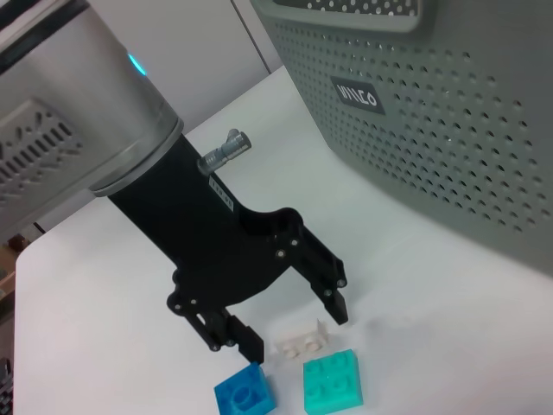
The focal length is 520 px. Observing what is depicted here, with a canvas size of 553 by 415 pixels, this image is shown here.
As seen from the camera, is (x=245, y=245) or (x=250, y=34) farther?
(x=250, y=34)

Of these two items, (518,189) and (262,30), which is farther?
(262,30)

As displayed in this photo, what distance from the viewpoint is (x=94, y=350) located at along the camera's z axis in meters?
0.446

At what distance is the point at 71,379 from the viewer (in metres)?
0.431

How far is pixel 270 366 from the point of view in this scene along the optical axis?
33.7 centimetres

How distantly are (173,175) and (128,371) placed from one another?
23.2 cm

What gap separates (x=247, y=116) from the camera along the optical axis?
26.60 inches

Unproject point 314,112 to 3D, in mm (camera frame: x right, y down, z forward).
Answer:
(29, -84, 450)

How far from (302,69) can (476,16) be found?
206 millimetres

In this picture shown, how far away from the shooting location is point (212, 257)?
262 mm

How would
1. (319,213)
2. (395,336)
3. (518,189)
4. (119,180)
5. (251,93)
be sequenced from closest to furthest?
1. (119,180)
2. (518,189)
3. (395,336)
4. (319,213)
5. (251,93)

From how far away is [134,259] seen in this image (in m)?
0.532

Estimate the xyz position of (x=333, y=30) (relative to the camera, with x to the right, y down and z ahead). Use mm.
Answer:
(29, -101, 297)

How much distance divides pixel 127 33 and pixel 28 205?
1.731ft

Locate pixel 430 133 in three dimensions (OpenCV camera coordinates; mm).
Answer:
(80, -41, 284)

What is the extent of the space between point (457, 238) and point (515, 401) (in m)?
0.119

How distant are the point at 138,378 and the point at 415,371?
21.0cm

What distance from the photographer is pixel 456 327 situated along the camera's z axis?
0.294m

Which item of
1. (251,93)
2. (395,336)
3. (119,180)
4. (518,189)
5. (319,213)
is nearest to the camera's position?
(119,180)

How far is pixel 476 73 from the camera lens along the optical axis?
0.222m

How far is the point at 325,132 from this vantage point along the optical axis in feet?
1.531

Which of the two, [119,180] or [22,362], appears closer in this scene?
[119,180]

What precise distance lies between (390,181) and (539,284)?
12.5 centimetres
